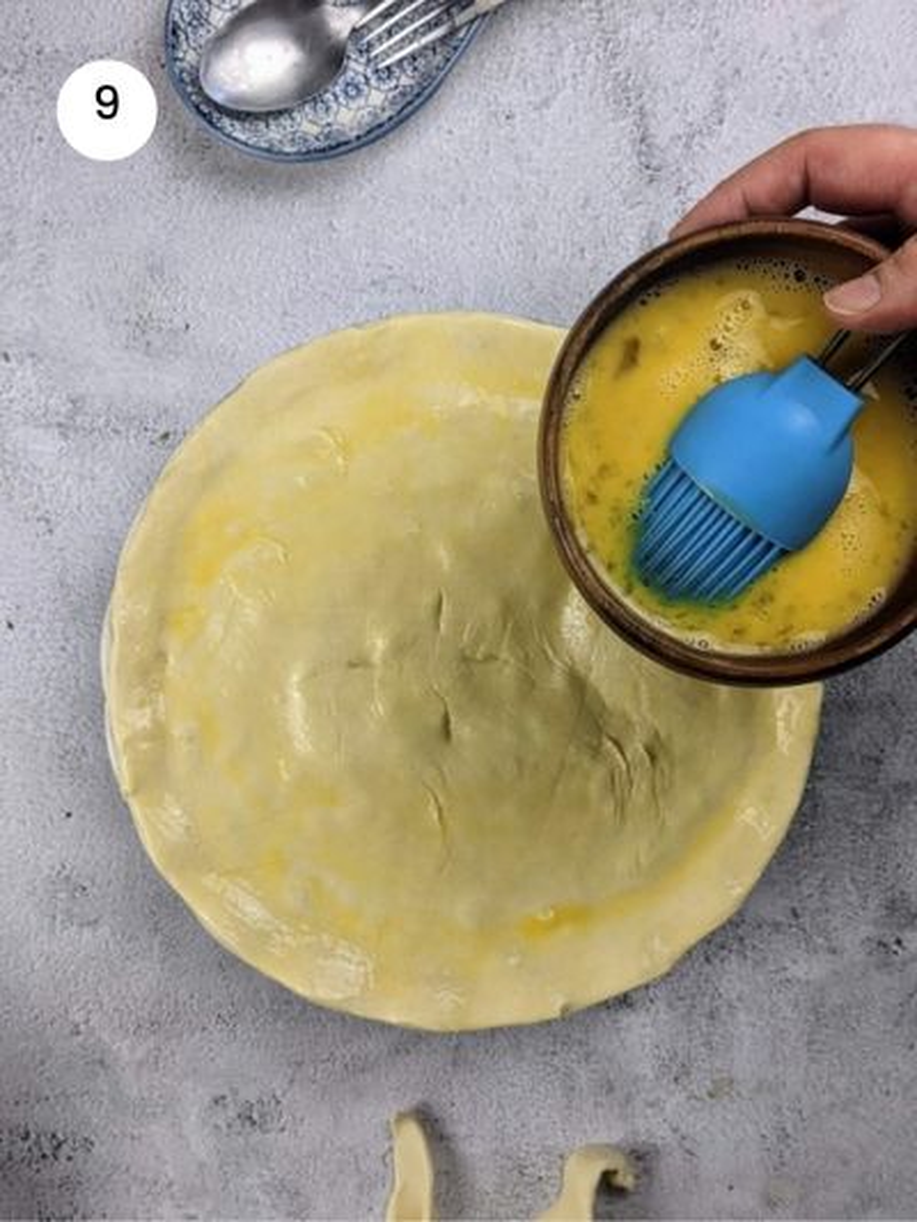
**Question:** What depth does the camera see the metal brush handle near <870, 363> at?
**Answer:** Estimated at 0.586 m.

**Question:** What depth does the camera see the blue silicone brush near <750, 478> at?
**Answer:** Estimated at 0.560 m.

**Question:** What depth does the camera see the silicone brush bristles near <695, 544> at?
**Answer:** Estimated at 0.573 m.

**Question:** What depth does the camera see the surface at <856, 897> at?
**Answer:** Estimated at 0.786 m.

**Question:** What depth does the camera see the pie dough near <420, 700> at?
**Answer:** Estimated at 0.702 m.

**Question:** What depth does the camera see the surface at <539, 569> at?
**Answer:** Estimated at 0.699 m.

